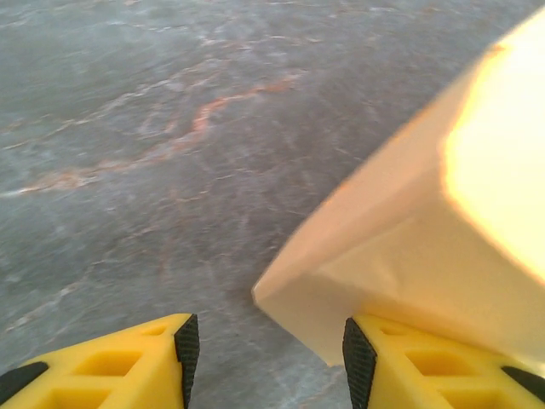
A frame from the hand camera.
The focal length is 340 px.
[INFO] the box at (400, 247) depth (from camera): 7 cm
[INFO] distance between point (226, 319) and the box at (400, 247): 10 cm
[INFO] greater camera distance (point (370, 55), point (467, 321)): point (370, 55)
